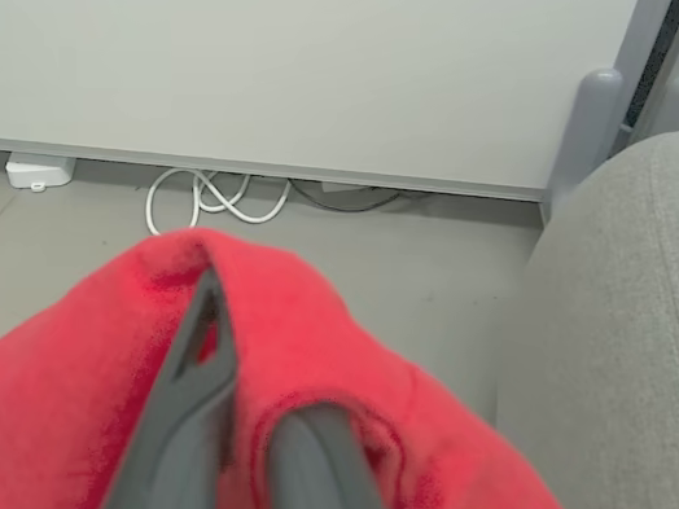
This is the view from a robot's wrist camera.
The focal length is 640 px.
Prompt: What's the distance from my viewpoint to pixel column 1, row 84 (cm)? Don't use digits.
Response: seventy-nine centimetres

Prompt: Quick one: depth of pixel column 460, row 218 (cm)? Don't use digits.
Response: eighty-nine centimetres

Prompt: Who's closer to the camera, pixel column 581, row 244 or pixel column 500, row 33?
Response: pixel column 581, row 244

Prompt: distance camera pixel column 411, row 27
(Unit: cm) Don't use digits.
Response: sixty-eight centimetres

